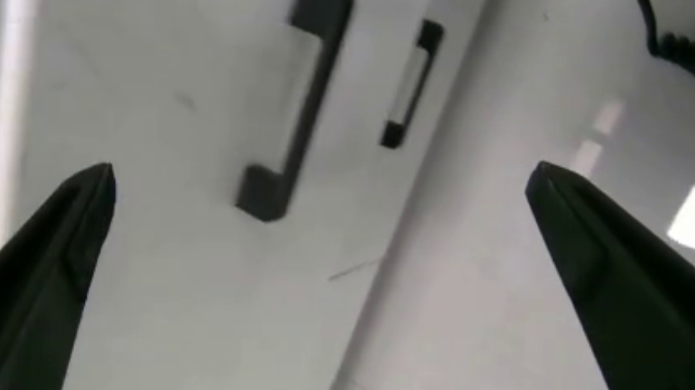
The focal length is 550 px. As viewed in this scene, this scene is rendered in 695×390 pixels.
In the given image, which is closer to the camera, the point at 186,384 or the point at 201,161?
the point at 201,161

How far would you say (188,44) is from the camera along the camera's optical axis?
24.9cm

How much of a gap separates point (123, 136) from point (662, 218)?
0.503 metres

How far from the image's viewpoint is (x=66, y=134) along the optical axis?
22.1 centimetres

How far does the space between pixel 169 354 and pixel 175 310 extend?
0.109 ft

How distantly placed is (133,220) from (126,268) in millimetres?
28

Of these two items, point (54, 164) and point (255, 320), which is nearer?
point (54, 164)

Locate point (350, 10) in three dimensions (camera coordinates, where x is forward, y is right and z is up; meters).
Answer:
(0.289, 0.002, 0.093)

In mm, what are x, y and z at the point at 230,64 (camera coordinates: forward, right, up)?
(272, -57, 64)

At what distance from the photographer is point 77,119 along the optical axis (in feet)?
0.731

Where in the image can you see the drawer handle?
(317, 97)

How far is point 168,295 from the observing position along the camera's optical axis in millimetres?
302

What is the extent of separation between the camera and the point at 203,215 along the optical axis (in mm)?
297

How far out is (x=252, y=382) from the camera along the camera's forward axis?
0.419m

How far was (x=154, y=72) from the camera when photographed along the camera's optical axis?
242 millimetres

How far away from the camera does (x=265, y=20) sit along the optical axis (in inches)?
10.95

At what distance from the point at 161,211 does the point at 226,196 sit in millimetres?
42

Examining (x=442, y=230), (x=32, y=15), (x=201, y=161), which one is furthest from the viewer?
(x=442, y=230)
